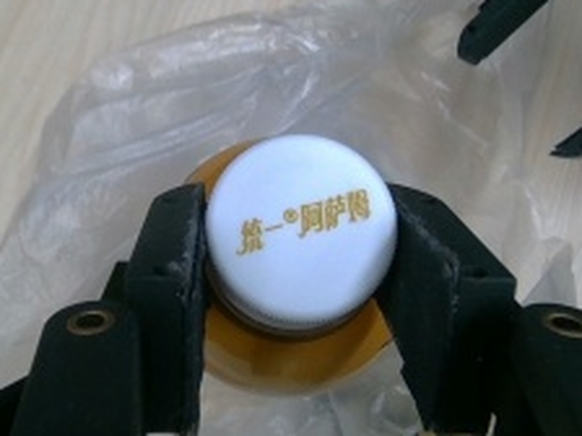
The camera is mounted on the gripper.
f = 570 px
* **est. distance the surface at (380, 115) to the surface at (391, 227):** 0.231m
* **the surface at (113, 260) or the surface at (380, 115) in front:** the surface at (113, 260)
* **the surface at (211, 79) observed depth:** 0.273m
* **measured depth of the surface at (3, 86):** 0.317m
* **depth of the surface at (250, 273):** 0.087m
* **the surface at (97, 180) observed depth:** 0.244m
* **the surface at (391, 227) depth from viewpoint:** 0.094m
